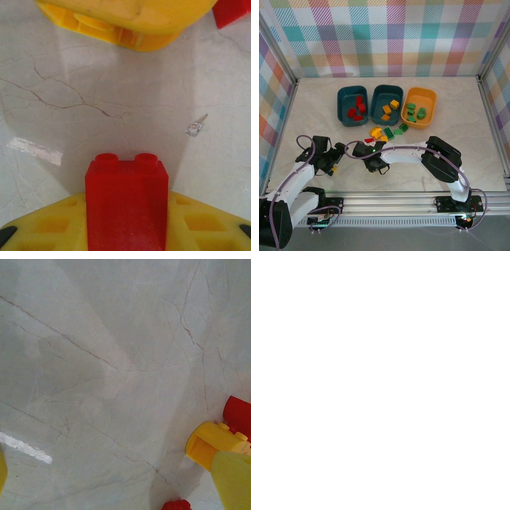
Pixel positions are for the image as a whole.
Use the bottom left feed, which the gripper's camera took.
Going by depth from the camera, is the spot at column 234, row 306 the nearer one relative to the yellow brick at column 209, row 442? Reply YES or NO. YES
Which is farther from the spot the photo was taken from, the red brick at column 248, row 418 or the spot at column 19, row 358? The red brick at column 248, row 418
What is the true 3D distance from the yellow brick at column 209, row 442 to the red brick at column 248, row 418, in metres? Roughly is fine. 0.04 metres
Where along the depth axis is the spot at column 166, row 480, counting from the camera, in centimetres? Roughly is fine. 19 centimetres
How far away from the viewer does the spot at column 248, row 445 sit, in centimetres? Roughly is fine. 18 centimetres
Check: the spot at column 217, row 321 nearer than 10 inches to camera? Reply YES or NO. YES
